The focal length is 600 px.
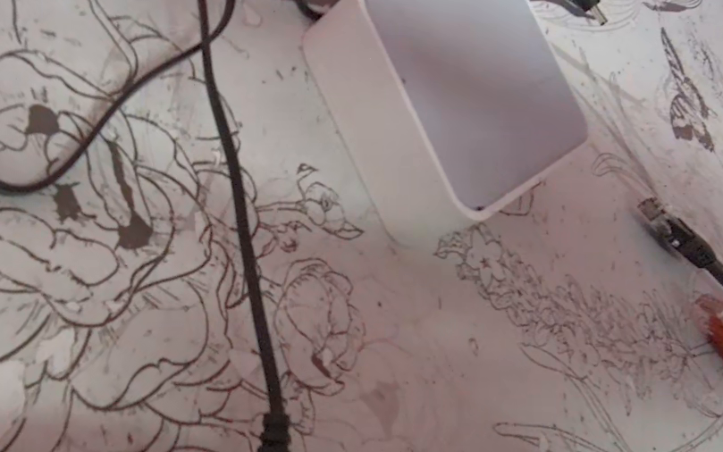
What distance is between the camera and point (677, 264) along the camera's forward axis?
33.6 cm

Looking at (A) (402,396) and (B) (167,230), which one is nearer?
(B) (167,230)

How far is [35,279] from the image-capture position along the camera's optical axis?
10.0 cm

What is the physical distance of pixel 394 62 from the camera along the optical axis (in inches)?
6.71

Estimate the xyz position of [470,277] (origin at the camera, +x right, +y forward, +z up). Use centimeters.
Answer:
(3.1, 20.7, -1.6)

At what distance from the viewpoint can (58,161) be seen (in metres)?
0.111

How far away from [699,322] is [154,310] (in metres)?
0.284

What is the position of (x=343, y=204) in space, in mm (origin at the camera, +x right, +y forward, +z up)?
(-7, 173, 5)

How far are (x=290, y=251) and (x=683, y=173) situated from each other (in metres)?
0.297

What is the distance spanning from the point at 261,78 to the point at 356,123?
0.030 metres

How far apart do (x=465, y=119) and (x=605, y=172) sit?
5.71 inches

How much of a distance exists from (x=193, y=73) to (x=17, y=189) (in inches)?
2.29

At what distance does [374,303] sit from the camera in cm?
16.9

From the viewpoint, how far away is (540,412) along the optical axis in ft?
0.688

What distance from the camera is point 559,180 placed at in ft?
0.902

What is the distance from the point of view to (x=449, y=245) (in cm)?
20.4

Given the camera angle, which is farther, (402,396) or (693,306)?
(693,306)

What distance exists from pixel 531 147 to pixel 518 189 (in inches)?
0.79

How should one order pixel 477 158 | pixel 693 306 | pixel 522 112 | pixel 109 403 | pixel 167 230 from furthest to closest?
pixel 693 306, pixel 522 112, pixel 477 158, pixel 167 230, pixel 109 403

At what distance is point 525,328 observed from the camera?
8.65 inches

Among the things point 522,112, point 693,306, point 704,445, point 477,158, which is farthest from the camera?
point 693,306

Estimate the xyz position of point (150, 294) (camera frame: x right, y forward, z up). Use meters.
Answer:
(-0.043, 0.117, -0.013)

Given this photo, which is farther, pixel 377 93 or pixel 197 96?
pixel 377 93
